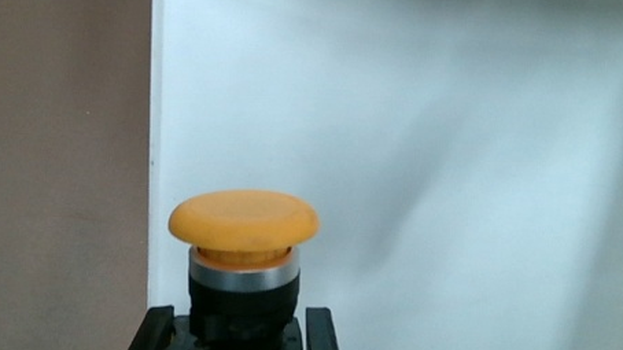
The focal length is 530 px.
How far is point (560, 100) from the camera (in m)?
0.198
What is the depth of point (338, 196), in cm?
21.5
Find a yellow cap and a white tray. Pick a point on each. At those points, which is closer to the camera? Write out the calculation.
Yellow cap: pixel (240, 227), depth ≈ 13.1 cm
White tray: pixel (476, 83), depth ≈ 19.7 cm
Compare the depths: 13.1 < 19.7
Closer: yellow cap
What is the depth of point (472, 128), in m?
0.202
